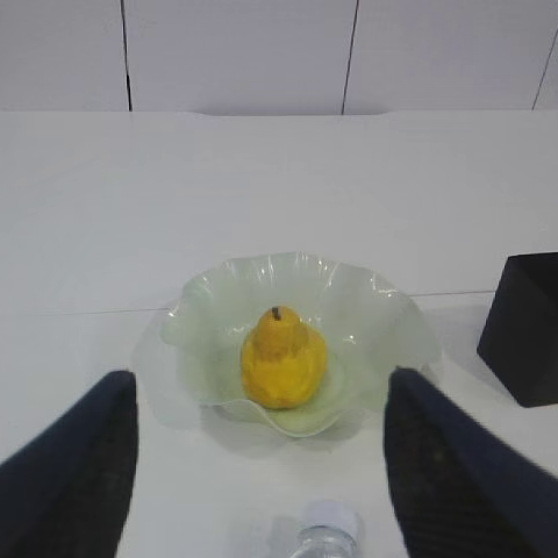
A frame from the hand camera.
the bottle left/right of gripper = right
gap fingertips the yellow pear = 30.3 centimeters
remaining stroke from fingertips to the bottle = 14.6 centimeters
